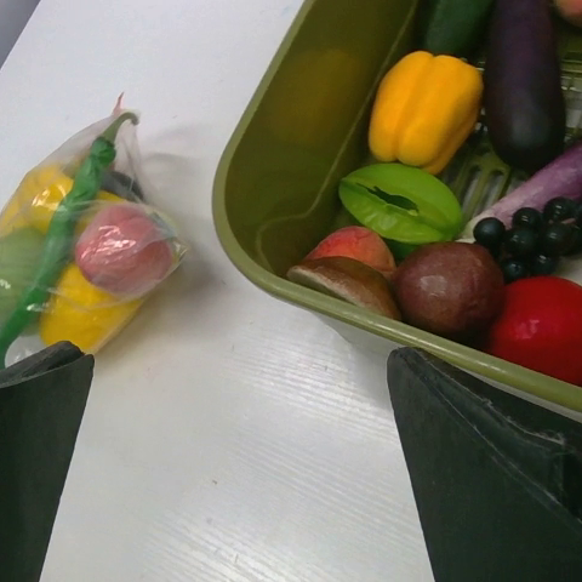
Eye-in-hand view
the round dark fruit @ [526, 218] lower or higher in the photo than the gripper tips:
higher
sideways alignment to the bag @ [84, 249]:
left 12.8 cm
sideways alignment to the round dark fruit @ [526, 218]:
right 17.5 cm
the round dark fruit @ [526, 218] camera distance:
32.1 cm
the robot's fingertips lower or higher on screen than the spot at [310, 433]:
higher
